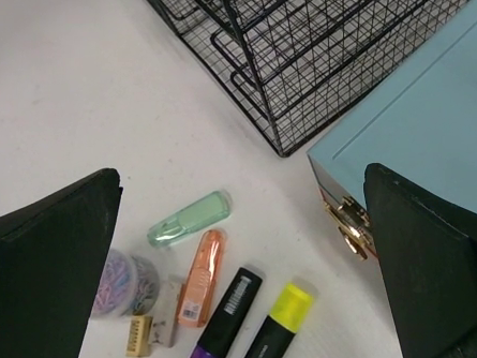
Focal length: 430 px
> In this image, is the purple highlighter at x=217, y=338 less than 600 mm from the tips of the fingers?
Yes
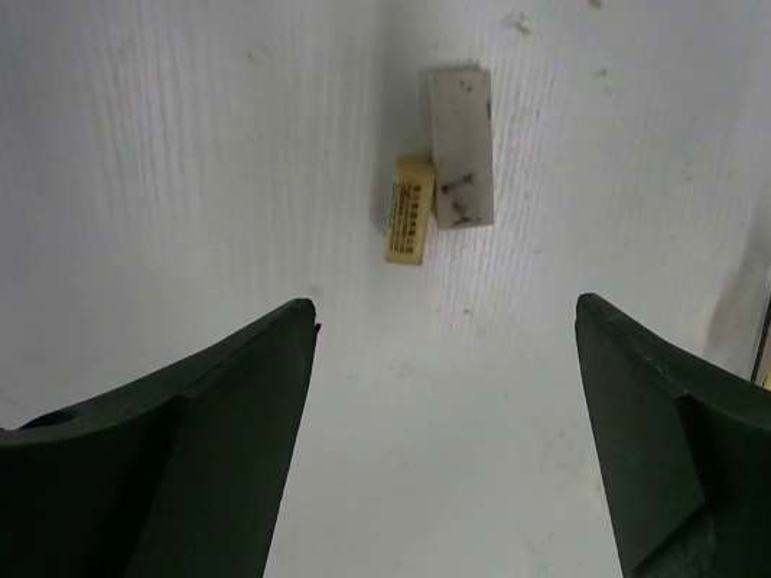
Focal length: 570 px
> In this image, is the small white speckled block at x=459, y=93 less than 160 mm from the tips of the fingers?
Yes
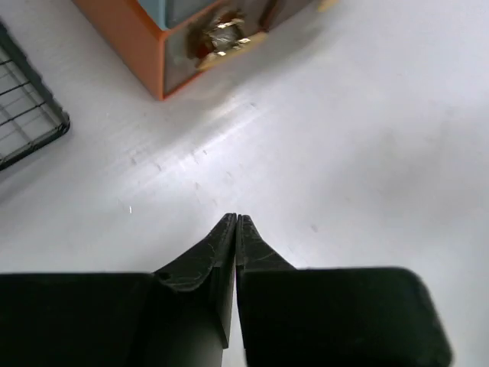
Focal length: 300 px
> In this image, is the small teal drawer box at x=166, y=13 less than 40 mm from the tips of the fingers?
No
